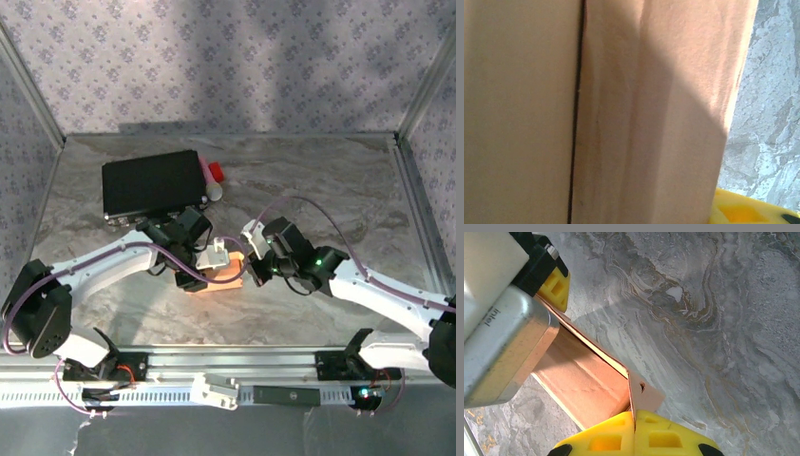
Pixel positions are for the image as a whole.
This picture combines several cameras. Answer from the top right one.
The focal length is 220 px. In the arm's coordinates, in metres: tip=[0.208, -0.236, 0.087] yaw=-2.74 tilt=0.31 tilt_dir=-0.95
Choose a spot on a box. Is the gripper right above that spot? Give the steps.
Box: pixel (638, 118)
Where the gripper would land: (627, 194)
Error right in the picture ≈ 0.005 m
Error up in the picture ≈ 0.037 m
Picture right, in the arm's axes = (cos(yaw), sin(yaw)) = (cos(-2.74), sin(-2.74)) = (-0.920, -0.391)
Picture up, in the arm's axes = (-sin(yaw), cos(yaw)) = (0.391, -0.920)
Move = error right · picture right + error up · picture up = 0.005 · (-0.920, -0.391) + 0.037 · (0.391, -0.920) = (0.010, -0.036) m
Goal = tip + move = (0.208, -0.236) + (0.010, -0.036) = (0.218, -0.272) m
Distance to move = √(0.010² + (-0.036)²) = 0.037 m
Lined up (within 0.02 m)? 0.037 ≥ 0.02, so no
